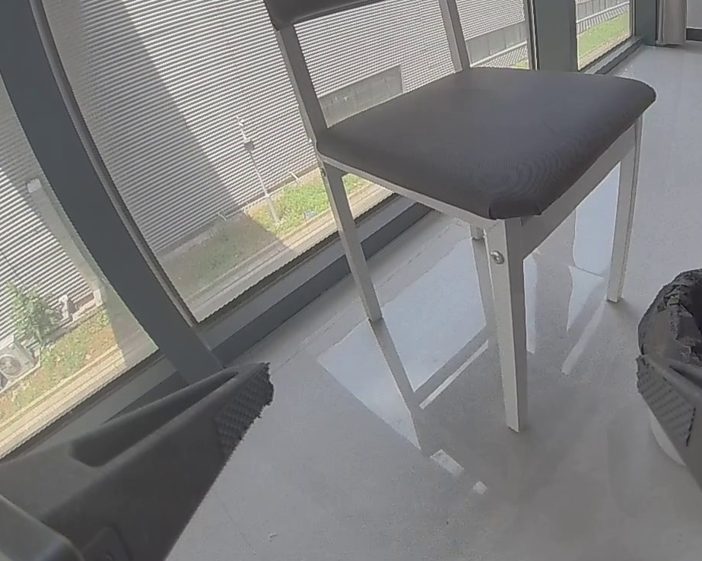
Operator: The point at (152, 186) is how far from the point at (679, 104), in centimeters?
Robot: They're about 183.3 centimeters apart.
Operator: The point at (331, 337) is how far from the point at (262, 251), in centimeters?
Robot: They're about 25.1 centimeters apart.
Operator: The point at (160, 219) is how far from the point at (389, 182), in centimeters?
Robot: They're about 50.8 centimeters apart.
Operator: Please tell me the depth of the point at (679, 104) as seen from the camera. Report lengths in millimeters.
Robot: The camera is 1132 millimeters from the point at (679, 104).
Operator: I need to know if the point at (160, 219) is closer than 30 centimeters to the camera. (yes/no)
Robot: no
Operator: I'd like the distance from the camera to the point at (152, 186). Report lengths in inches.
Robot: Estimated at 27.6 inches.
